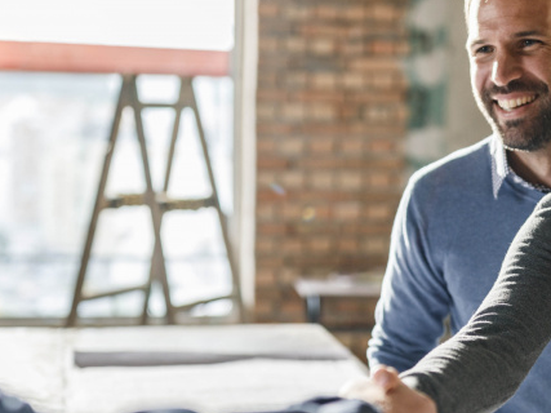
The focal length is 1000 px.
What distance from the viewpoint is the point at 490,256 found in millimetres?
2066

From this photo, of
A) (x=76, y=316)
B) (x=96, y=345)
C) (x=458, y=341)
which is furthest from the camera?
(x=76, y=316)

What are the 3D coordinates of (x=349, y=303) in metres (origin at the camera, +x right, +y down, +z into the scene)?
(0.41, 0.54, 5.58)

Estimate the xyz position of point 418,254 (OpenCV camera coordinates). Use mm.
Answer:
(309, 105, 2155)

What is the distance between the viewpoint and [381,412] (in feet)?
3.71

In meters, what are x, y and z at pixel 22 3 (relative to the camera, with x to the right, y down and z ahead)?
(-1.36, -1.10, 5.76)

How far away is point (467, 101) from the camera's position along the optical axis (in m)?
5.62

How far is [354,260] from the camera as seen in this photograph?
222 inches

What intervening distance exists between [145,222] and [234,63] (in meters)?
1.04

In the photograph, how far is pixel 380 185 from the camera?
18.5 feet

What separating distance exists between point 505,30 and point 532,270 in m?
0.78

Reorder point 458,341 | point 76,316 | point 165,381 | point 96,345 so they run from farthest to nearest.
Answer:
point 76,316
point 96,345
point 165,381
point 458,341

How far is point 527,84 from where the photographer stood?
6.83ft

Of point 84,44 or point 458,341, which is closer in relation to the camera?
point 458,341

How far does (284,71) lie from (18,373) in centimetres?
300

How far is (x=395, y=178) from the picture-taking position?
565 centimetres

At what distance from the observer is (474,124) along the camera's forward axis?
5652 millimetres

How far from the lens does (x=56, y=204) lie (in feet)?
19.4

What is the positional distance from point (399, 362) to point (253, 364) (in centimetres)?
80

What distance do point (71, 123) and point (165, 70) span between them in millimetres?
606

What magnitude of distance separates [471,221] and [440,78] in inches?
143

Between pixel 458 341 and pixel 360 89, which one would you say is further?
pixel 360 89
